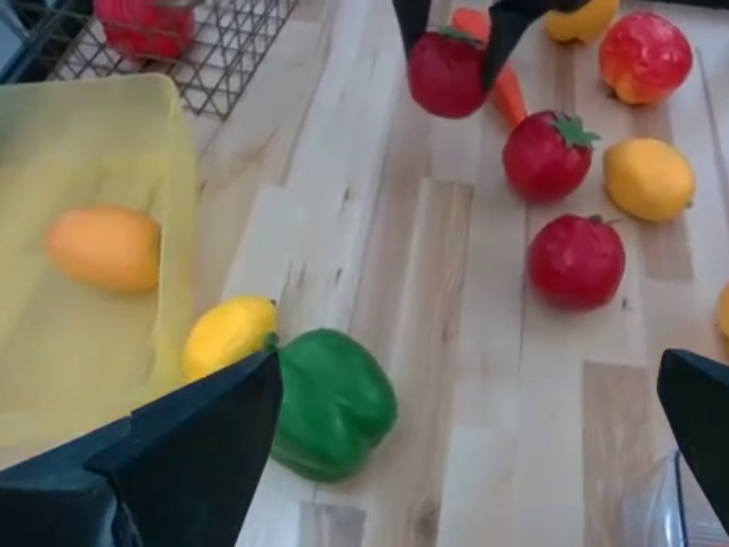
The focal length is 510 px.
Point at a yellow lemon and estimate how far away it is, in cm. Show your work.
Position in the image: (648, 170)
Edge pixels: (649, 139), (649, 220)
Span in pixels = 220 − 139 = 81 px
Real span ≈ 6.3 cm
Depth = focal length × real span / span in pixels = 510 × 6.3 / 81 = 39.7 cm
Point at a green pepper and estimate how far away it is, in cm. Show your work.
Position in the image: (341, 406)
Edge pixels: (332, 482), (336, 331)
Span in pixels = √((336 − 332)² + (482 − 331)²) = 151 px
Real span ≈ 8.3 cm
Depth = focal length × real span / span in pixels = 510 × 8.3 / 151 = 28.0 cm
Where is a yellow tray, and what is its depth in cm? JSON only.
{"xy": [47, 352], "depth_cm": 34.2}
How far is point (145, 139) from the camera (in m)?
0.42
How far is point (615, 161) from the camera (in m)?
0.40
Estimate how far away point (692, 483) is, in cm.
31.7
